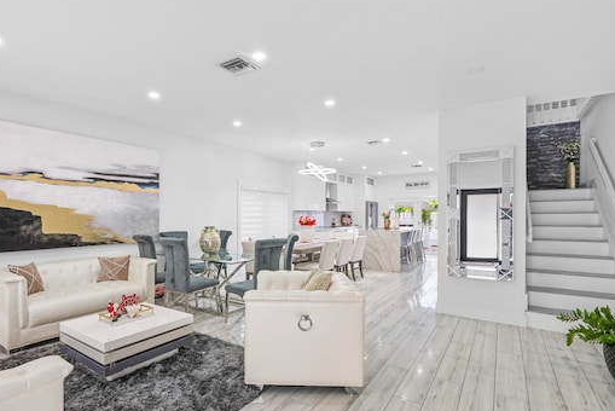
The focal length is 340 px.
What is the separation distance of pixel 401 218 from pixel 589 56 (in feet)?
31.7

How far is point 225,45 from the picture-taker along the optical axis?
9.26ft

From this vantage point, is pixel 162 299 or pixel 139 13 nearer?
pixel 139 13

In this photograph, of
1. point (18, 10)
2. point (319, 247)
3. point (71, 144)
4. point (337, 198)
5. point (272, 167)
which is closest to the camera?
point (18, 10)

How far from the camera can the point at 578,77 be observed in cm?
374

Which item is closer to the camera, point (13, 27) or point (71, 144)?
point (13, 27)

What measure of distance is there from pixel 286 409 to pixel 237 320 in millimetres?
1948

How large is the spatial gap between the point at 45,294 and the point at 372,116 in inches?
181

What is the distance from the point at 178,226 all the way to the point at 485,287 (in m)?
4.57

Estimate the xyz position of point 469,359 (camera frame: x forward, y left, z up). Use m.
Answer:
(3.17, -1.46, -1.40)

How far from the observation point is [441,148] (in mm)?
4721

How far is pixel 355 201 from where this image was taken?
39.1 ft

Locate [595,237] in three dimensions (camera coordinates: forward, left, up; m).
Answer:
(4.85, -3.83, -0.44)

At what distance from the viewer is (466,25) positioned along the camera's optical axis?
2652mm

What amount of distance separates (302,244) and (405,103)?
2.92 metres

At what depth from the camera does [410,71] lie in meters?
3.45

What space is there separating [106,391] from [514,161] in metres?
4.74

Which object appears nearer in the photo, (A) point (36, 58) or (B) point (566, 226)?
(A) point (36, 58)

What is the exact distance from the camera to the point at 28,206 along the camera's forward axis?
144 inches

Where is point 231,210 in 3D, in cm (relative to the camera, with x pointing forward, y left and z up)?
(667, 154, -11)

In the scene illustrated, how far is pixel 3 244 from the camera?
346cm

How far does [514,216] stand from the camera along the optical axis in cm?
425

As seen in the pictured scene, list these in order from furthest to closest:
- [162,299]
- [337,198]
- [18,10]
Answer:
1. [337,198]
2. [162,299]
3. [18,10]
